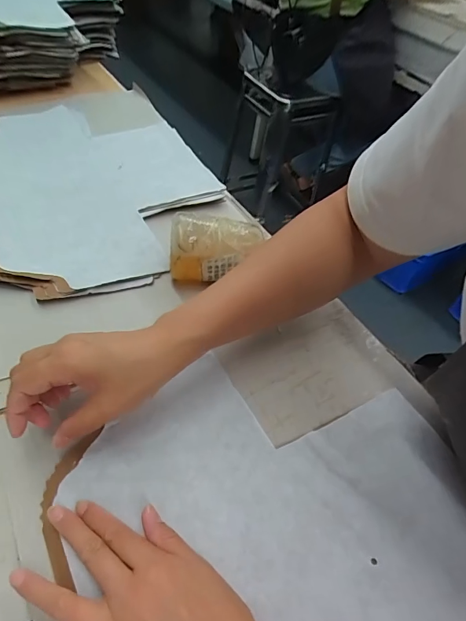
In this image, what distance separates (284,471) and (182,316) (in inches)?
5.86

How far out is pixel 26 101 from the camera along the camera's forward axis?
2.260 ft

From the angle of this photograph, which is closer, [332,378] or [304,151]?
[332,378]

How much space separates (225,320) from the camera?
0.304 m

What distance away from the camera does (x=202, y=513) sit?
26.1 centimetres

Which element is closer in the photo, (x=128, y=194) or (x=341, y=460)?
(x=341, y=460)

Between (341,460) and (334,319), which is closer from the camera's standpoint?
(341,460)

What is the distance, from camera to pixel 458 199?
0.264m

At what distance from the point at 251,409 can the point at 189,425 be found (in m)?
0.058

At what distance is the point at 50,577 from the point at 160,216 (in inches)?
15.95

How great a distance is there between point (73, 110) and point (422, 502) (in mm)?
704

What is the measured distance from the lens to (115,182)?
53.2 centimetres

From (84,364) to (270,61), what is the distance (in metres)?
1.418

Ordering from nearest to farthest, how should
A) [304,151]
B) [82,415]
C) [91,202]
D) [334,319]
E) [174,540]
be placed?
[174,540]
[82,415]
[334,319]
[91,202]
[304,151]

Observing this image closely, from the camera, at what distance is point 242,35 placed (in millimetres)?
1765

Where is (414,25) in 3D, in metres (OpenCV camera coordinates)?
(0.476, -0.745, 1.280)

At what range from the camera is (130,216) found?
485mm

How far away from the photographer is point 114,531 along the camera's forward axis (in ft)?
0.731

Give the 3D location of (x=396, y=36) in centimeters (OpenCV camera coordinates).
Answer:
(43.8, -73.8, 130.5)

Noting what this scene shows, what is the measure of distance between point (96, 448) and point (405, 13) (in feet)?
4.737

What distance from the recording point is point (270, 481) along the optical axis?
0.938ft

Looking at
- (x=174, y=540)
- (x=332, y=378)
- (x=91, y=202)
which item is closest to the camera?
(x=174, y=540)

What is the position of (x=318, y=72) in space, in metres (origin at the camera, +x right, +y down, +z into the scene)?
(0.234, -0.677, 1.329)
